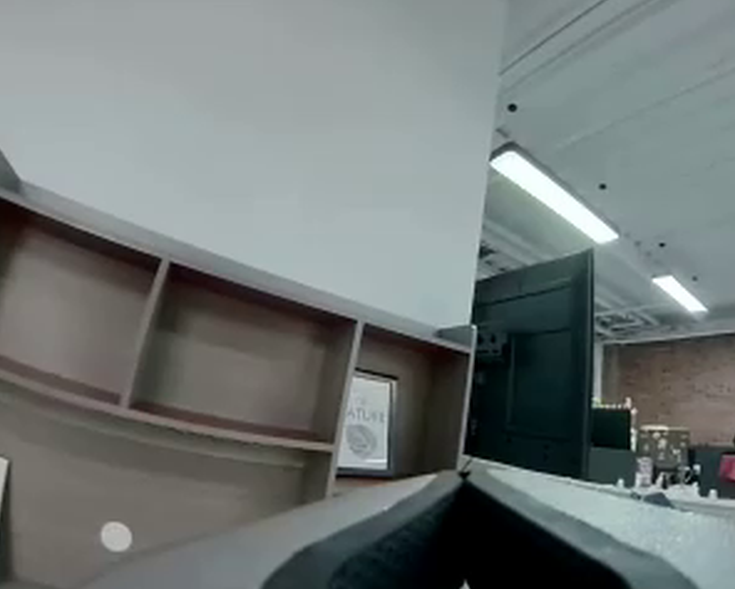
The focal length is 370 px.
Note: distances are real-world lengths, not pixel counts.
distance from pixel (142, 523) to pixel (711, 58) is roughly 2.67 m
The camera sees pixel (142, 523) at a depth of 0.54 m.
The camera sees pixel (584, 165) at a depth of 2.27 m.
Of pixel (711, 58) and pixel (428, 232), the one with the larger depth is pixel (711, 58).
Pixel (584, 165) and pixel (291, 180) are 2.36 m apart.
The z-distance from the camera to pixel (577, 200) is 1.96 m.
